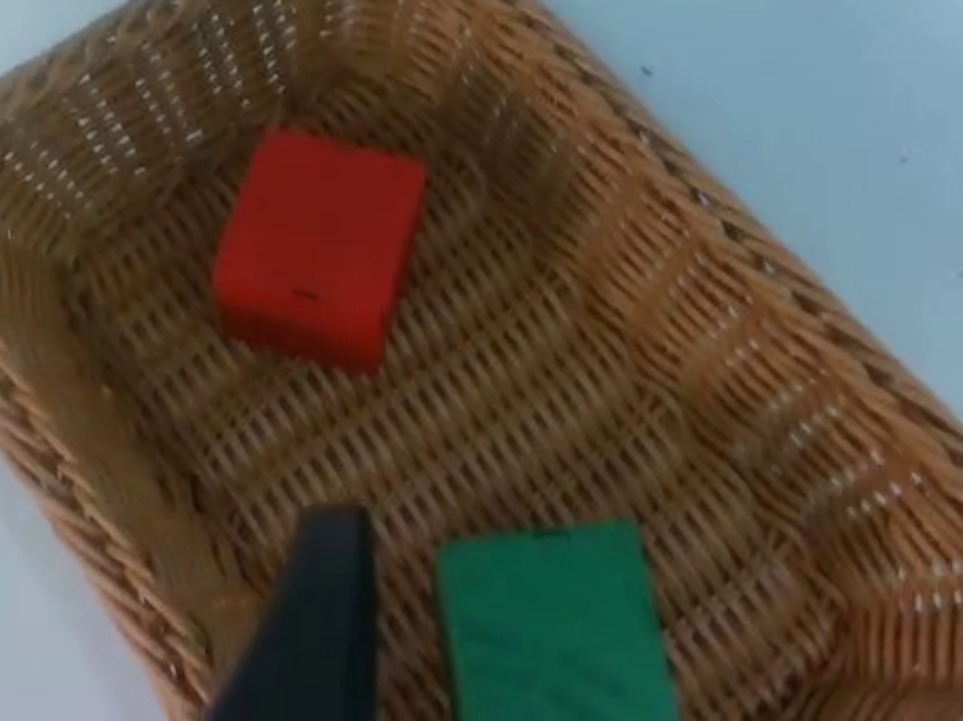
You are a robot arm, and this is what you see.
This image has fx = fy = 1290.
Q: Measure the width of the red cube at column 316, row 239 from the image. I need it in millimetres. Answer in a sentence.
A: A gripper closing on the red cube at column 316, row 239 needs an opening of about 50mm.
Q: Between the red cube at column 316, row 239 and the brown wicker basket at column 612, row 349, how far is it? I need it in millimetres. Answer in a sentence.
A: The distance of the brown wicker basket at column 612, row 349 from the red cube at column 316, row 239 is about 102mm.
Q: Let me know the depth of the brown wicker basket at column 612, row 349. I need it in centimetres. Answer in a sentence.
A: The brown wicker basket at column 612, row 349 appears at a camera distance of 39.1cm.
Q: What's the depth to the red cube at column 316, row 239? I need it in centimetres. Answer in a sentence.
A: Relative to the camera, the red cube at column 316, row 239 sits at a depth of 35.4cm.
